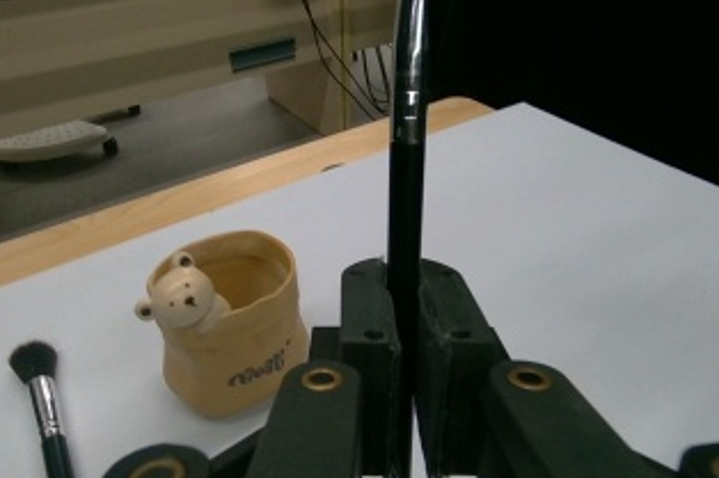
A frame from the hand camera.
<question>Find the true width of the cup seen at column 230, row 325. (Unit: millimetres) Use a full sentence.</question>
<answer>Side to side, the width of the cup seen at column 230, row 325 is about 77 millimetres.</answer>
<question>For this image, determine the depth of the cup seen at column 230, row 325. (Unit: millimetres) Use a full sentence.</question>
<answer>The cup seen at column 230, row 325 lies at roughly 239 millimetres from the camera.</answer>
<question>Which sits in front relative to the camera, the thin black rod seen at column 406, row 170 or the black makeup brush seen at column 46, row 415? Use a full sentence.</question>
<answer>Of the two, the thin black rod seen at column 406, row 170 and the black makeup brush seen at column 46, row 415, the one nearest the camera is the thin black rod.</answer>
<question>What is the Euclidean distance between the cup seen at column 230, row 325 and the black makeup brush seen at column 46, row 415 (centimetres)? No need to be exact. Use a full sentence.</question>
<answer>The cup seen at column 230, row 325 and the black makeup brush seen at column 46, row 415 sit about 13 centimetres from each other.</answer>
